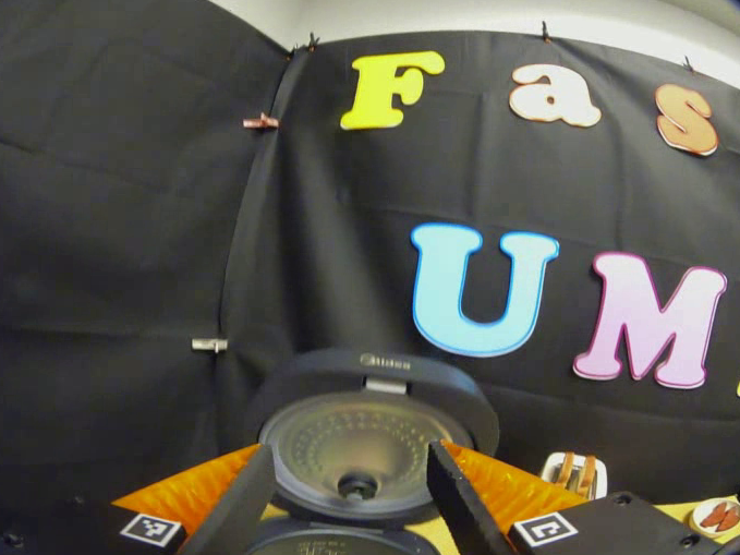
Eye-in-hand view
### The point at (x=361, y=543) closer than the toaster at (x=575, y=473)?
Yes.

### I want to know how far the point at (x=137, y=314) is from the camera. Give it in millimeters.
688mm.

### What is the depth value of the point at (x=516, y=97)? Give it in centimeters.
73.6cm.

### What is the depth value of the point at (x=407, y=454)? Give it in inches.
11.3in.

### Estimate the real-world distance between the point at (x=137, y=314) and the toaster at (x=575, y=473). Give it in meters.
0.976m.

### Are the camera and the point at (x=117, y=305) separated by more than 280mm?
Yes.

